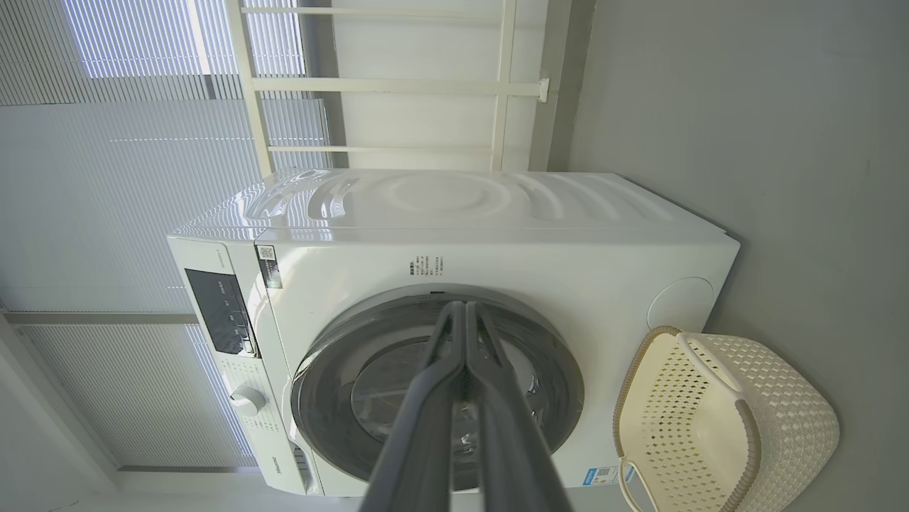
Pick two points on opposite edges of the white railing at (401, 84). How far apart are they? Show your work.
True span ≈ 89.0 cm
Endpoints: (242, 88), (548, 81)
Span in the image = √((548 − 242)² + (88 − 81)²) = 306 px
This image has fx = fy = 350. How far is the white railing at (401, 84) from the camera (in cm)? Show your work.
Depth = focal length × true span / span in the image = 350 × 89.0 / 306 = 101.8 cm
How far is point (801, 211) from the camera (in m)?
0.400
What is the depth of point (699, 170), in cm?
57.1
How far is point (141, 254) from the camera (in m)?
1.251
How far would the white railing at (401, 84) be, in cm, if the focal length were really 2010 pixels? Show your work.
Depth = focal length × true span / span in the image = 2010 × 89.0 / 306 = 584.6 cm
